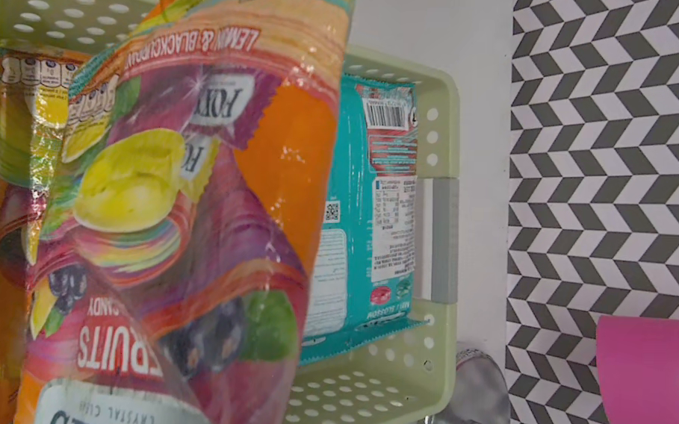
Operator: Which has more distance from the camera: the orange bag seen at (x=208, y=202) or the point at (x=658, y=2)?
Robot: point at (x=658, y=2)
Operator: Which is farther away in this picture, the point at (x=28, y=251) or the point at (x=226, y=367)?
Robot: point at (x=28, y=251)
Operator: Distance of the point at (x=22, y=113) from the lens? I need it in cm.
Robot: 20.0
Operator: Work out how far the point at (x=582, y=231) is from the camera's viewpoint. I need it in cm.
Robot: 53.8
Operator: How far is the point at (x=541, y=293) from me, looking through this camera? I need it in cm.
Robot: 56.3
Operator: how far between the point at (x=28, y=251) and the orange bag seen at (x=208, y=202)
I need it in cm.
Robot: 15.4
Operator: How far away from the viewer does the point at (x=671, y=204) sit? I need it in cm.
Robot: 49.6
